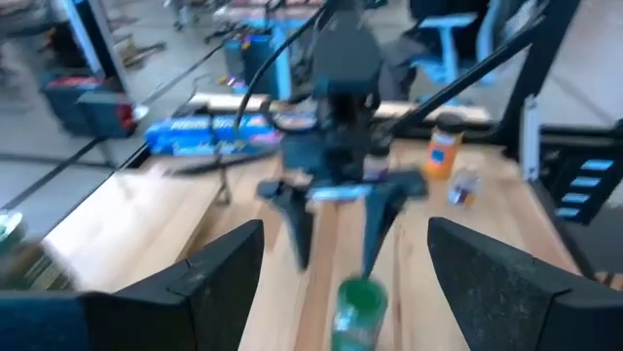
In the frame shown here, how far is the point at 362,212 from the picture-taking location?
0.505 metres

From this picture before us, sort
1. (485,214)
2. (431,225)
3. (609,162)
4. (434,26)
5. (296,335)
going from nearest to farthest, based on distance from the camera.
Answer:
(431,225) < (296,335) < (485,214) < (609,162) < (434,26)

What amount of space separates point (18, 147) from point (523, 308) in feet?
10.084

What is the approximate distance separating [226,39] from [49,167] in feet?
4.864

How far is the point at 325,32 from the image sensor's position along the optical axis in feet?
0.915

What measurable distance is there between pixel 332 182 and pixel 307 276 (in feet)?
0.510

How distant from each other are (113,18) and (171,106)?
2.237m

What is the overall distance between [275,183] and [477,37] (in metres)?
1.639

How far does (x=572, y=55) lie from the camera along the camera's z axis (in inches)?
112.43

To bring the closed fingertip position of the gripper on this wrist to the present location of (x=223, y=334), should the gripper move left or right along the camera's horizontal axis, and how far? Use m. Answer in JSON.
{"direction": "left", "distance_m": 0.031}

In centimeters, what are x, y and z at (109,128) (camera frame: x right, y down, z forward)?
(-146.3, -35.5, 223.8)

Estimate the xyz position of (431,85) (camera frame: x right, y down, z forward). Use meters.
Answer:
(0.836, -0.653, 2.222)

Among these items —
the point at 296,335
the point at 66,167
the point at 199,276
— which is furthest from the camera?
the point at 66,167

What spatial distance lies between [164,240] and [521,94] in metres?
0.643

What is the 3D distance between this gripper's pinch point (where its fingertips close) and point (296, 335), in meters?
0.291

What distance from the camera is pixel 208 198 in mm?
472

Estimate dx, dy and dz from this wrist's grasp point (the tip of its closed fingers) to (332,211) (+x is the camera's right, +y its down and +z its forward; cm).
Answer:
(2.0, 3.5, 40.0)

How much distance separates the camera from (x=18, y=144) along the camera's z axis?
89.41 inches

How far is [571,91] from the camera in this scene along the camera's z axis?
8.029 feet

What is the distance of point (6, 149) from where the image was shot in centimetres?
222.6

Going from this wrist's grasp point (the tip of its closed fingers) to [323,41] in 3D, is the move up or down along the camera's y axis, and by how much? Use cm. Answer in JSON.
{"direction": "up", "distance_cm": 13.8}

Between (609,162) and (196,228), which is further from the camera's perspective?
(609,162)

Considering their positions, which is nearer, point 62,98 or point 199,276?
point 199,276

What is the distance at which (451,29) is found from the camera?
1.592 meters

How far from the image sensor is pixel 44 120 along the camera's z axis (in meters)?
2.575

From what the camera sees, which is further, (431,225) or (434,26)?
(434,26)

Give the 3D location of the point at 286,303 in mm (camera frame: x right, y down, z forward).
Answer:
(-33, 154, 384)
